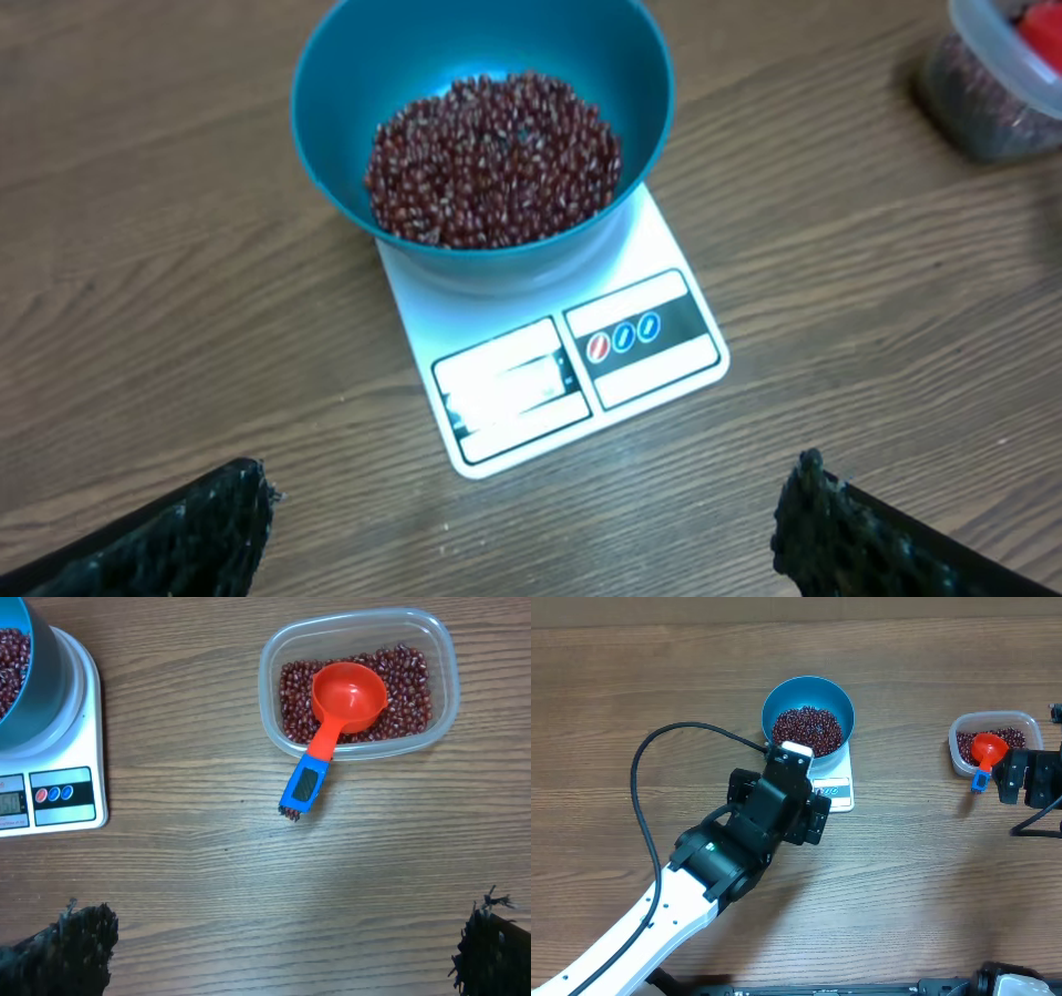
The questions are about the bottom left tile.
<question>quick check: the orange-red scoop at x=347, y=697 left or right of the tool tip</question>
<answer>Right</answer>
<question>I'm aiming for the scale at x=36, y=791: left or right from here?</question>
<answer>Left</answer>
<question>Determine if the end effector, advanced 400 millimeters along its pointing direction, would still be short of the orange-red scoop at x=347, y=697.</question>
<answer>No</answer>
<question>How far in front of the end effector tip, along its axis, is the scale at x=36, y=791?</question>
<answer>Around 10.3 inches</answer>
